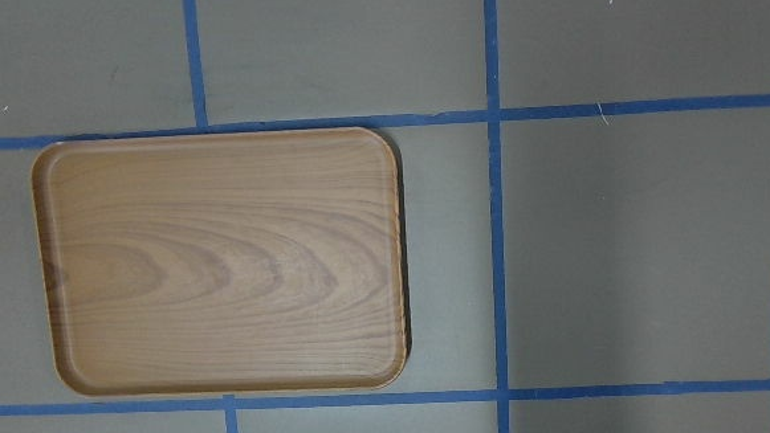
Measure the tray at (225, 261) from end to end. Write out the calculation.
True size ~ 31.1 cm
Edge pixels: (44, 272), (400, 256)
Size in the image = sqrt((400 - 44)**2 + (272 - 256)**2) = 356 px
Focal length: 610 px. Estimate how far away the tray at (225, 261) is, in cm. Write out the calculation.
Distance = focal length * true size / size in the image = 610 * 31.1 / 356 = 53.3 cm
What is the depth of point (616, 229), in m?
0.515
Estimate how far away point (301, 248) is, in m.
0.525
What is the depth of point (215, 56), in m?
0.508
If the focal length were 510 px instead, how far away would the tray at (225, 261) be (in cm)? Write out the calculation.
Distance = focal length * true size / size in the image = 510 * 31.1 / 356 = 44.6 cm
